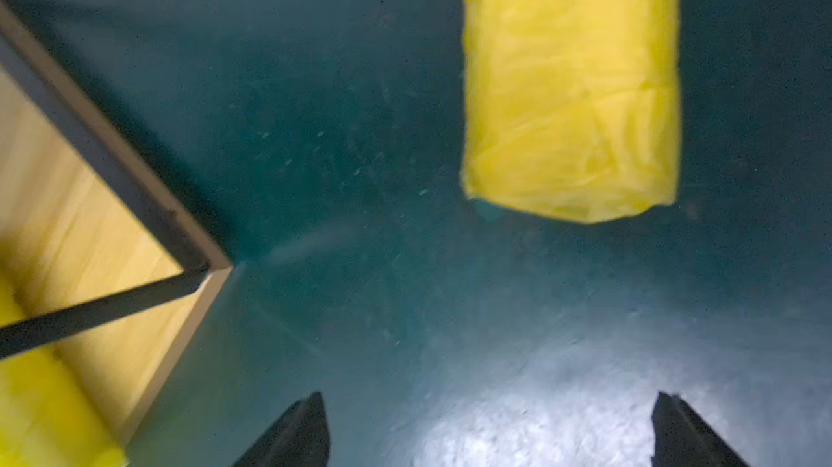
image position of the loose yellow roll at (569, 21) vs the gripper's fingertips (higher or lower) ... Higher.
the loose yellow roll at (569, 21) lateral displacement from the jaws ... 2 cm right.
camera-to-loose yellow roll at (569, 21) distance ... 10 cm.
